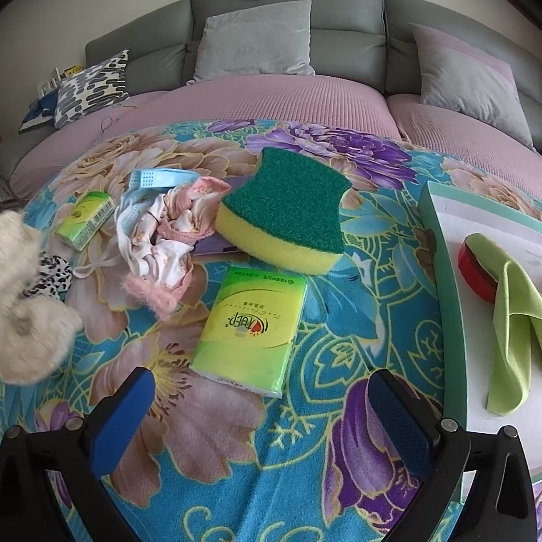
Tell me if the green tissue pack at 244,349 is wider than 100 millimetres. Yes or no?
No.

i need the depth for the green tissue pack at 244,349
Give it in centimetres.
12.1

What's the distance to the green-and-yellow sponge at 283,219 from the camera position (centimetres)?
13.9

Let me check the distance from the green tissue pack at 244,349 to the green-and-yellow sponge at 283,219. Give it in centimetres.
7.4

